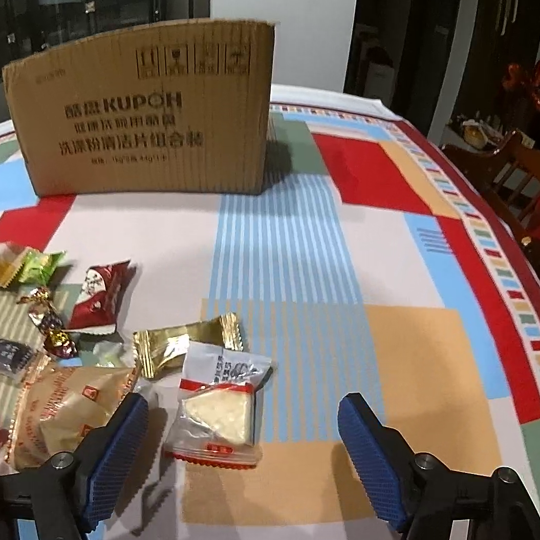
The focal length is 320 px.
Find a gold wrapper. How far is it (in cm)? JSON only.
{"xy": [160, 349], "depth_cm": 16.6}
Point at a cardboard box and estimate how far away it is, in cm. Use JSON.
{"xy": [163, 106], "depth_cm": 19.4}
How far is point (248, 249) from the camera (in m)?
0.221
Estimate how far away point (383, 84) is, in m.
2.446
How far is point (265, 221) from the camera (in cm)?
24.1
